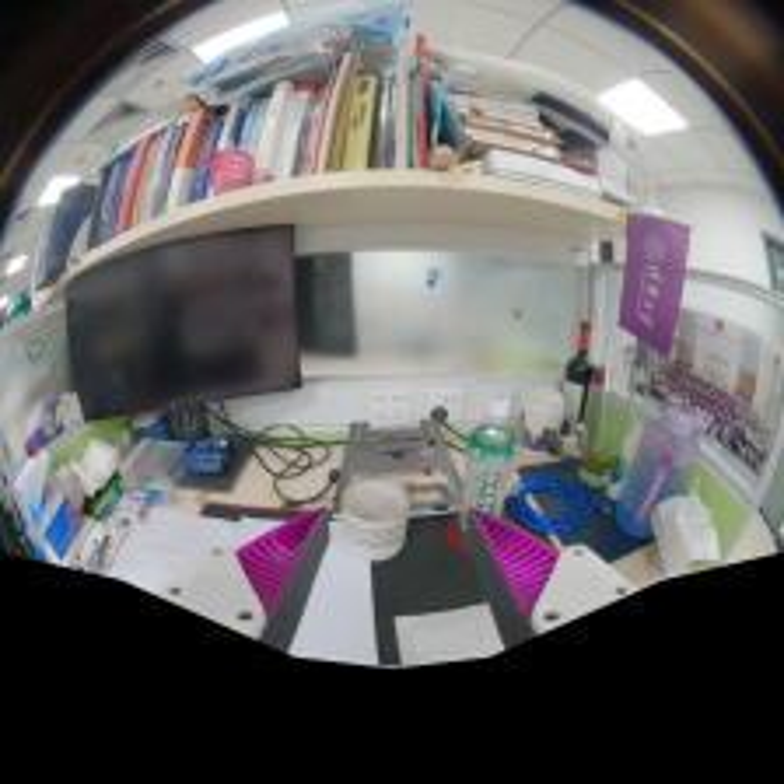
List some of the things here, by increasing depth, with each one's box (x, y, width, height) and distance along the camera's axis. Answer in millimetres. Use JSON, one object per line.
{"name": "white paper sheet", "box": [396, 606, 108, 59], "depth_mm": 254}
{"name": "white paper sheet", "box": [290, 522, 88, 143], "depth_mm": 267}
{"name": "pink basket", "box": [203, 147, 53, 49], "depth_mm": 282}
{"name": "green clear water bottle", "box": [458, 399, 56, 137], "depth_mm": 331}
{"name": "white paper sheet", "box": [234, 518, 50, 32], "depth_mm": 403}
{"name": "white ceramic mug", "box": [343, 480, 70, 80], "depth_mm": 422}
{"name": "blue coiled cable", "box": [508, 476, 101, 60], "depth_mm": 442}
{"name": "black computer monitor", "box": [66, 228, 235, 192], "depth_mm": 455}
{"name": "dark wine bottle", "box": [564, 322, 28, 112], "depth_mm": 582}

